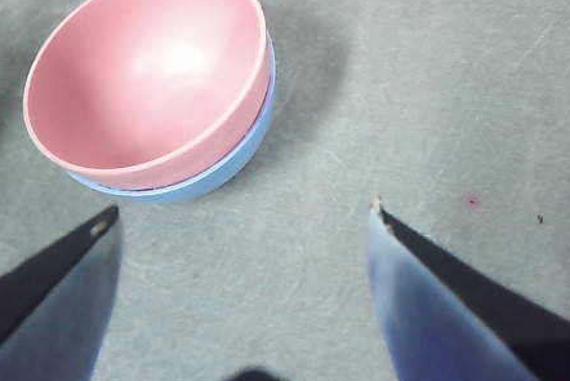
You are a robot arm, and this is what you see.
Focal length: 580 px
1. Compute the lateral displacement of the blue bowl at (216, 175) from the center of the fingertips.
Left: 1.5 centimeters.
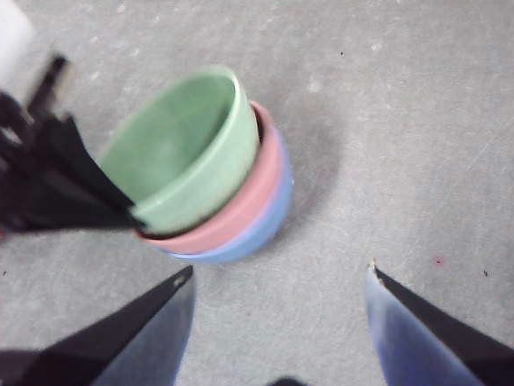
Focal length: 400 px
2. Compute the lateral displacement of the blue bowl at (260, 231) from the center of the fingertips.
Left: 1.5 centimeters.
